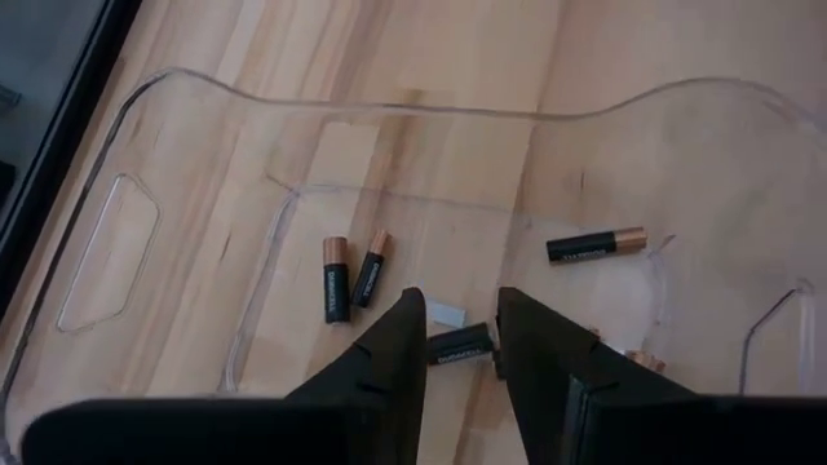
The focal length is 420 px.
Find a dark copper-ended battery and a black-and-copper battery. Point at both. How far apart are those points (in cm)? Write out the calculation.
Dark copper-ended battery: pixel (375, 257), depth ≈ 23.3 cm
Black-and-copper battery: pixel (624, 240), depth ≈ 19.0 cm
Gap in the image plane ≈ 11.8 cm
Depth gap = 23.3 − 19.0 = 4.3 cm
Distance = √(gap in the image plane² + depth gap²) = √(11.8² + 4.3²) = 12.6 cm
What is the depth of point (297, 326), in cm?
24.9
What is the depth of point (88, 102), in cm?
37.2
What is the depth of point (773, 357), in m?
0.171
